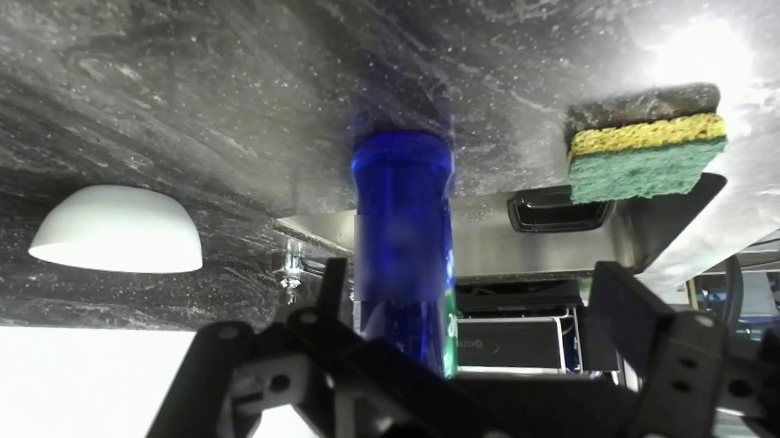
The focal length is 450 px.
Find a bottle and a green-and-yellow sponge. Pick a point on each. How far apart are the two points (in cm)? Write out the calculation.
Bottle: pixel (402, 160), depth ≈ 23.7 cm
Green-and-yellow sponge: pixel (643, 160), depth ≈ 24.3 cm
Offset across the image ≈ 13.1 cm
Depth offset = 24.3 - 23.7 = 0.6 cm
Total distance = sqrt(offset across the image^2 + depth offset^2) = sqrt(13.1^2 + 0.6^2) = 13.1 cm
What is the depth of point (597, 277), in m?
0.157
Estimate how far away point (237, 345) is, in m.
0.103
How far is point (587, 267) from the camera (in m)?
0.811
